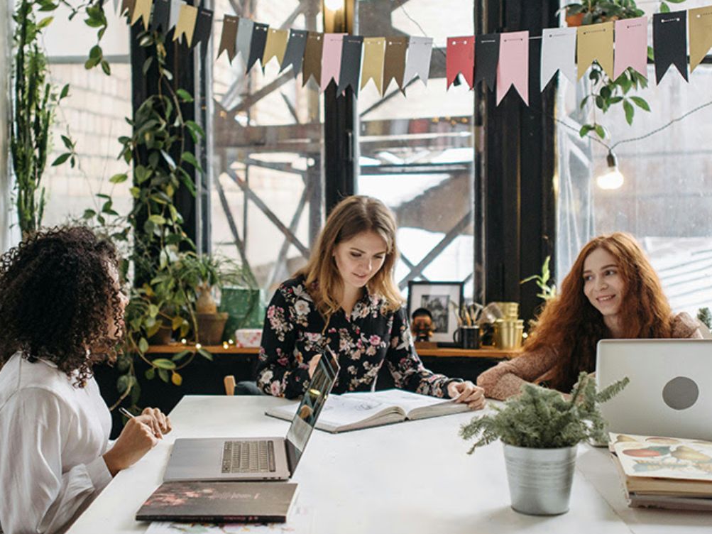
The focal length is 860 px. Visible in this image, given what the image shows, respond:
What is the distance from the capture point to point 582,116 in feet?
11.8

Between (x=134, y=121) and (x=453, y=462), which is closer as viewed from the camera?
(x=453, y=462)

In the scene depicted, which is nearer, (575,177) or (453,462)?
(453,462)

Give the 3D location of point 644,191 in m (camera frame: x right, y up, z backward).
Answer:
(1.21, 0.32, -3.63)

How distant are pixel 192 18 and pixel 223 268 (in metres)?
1.17

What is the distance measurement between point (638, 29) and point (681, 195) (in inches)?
46.7

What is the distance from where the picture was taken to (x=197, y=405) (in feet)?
7.60

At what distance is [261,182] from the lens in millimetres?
3751

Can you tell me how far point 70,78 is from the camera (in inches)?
145

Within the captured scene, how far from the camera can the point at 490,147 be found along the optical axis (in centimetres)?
362

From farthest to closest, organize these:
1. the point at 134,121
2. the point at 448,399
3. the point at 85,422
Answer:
the point at 134,121 → the point at 448,399 → the point at 85,422

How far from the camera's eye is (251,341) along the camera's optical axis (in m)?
3.49

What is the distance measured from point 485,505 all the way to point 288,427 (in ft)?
2.30

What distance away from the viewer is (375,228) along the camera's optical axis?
254 cm

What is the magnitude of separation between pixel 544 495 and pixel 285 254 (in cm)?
251

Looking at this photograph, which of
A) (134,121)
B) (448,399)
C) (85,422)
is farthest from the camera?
(134,121)

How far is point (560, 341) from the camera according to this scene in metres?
2.58

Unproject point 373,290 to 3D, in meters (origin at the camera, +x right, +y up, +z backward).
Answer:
(0.05, -0.07, -2.63)

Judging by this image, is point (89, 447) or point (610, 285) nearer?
point (89, 447)

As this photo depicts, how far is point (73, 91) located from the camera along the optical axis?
3.67 m

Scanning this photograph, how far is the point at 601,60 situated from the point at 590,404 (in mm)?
1589

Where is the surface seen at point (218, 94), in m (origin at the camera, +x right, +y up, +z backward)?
(-0.60, 0.75, -3.74)

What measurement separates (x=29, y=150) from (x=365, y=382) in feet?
5.42
